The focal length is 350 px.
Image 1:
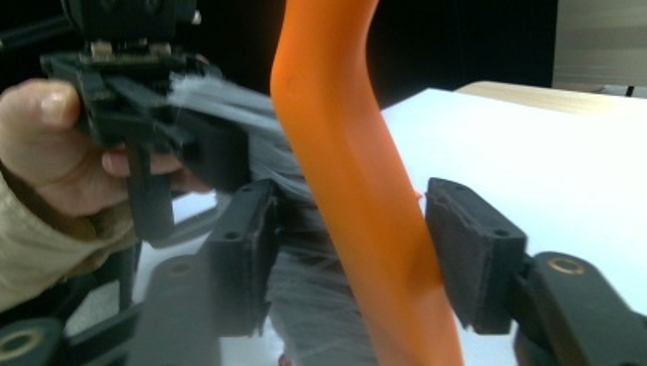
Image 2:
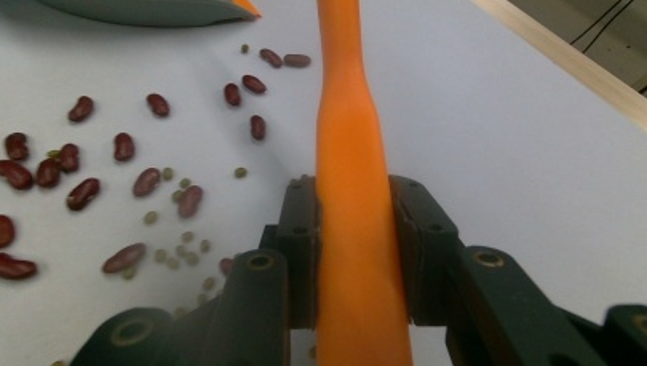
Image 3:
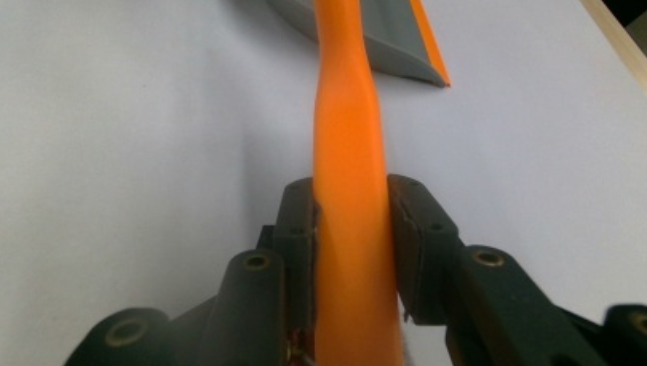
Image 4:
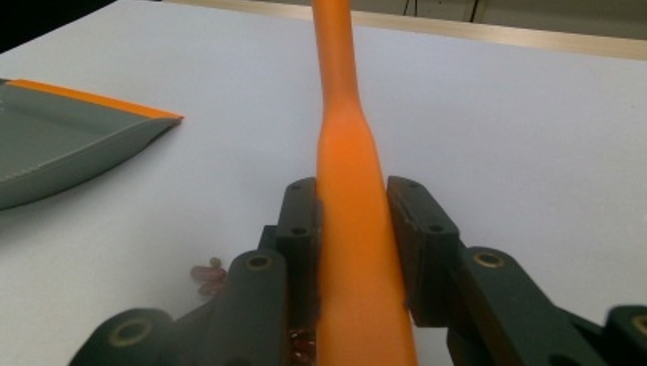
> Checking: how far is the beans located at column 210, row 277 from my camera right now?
about 16.3 centimetres
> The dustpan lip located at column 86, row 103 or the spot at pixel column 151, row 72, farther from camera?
the spot at pixel column 151, row 72
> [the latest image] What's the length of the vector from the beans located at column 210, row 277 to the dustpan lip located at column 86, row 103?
about 19.9 centimetres
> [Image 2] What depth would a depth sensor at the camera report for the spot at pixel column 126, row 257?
about 13.5 centimetres
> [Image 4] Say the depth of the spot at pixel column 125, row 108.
about 26.4 centimetres
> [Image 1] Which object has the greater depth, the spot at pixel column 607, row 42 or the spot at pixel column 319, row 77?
the spot at pixel column 607, row 42
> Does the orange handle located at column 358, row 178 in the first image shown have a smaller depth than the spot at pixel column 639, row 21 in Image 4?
yes
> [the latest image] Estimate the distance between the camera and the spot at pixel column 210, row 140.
about 24.0 centimetres
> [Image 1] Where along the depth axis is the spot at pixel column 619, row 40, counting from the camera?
about 120.4 centimetres
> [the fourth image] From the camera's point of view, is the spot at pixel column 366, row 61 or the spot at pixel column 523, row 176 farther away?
the spot at pixel column 366, row 61
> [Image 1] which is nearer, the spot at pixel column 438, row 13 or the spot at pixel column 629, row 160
the spot at pixel column 629, row 160
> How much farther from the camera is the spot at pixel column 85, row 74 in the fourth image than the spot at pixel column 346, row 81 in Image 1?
24.3 centimetres
